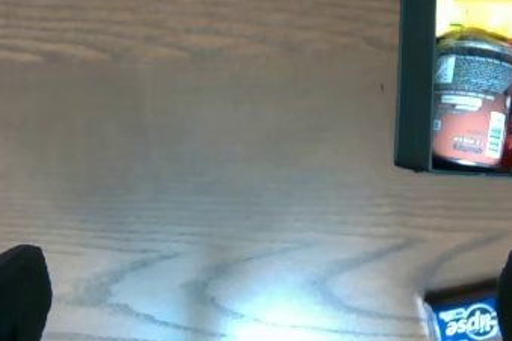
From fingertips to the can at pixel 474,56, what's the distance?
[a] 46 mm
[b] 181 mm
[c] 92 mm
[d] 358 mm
[d] 358 mm
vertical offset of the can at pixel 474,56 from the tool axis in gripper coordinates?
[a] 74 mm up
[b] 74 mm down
[b] 74 mm down
